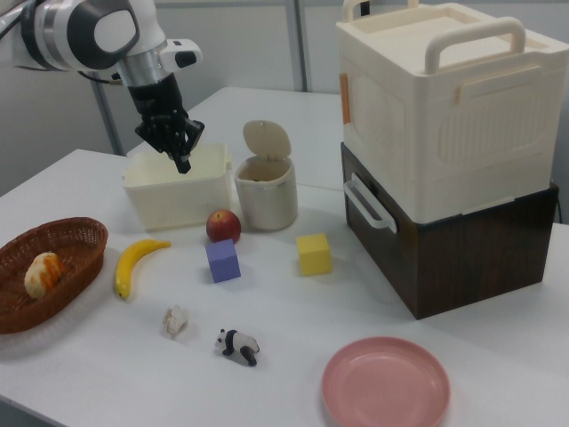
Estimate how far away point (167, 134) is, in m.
0.888
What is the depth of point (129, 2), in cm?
74.0
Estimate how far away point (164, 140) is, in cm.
90.1
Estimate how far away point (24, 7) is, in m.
0.724
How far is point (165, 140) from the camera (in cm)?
90.3
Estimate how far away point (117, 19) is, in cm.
70.8
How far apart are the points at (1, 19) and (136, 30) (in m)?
0.175
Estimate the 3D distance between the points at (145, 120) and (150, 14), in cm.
18.3
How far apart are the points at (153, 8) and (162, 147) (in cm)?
23.4
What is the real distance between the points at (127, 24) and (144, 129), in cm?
22.5
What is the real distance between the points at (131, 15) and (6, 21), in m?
0.163
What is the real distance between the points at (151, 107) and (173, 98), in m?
0.038
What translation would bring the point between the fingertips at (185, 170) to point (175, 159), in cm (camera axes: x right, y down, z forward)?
-1.2, -1.6, -2.5
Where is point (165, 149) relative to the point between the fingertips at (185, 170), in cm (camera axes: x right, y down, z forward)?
-2.7, -3.2, -3.3
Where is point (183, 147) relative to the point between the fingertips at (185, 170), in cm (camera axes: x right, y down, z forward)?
0.5, -3.6, -4.3
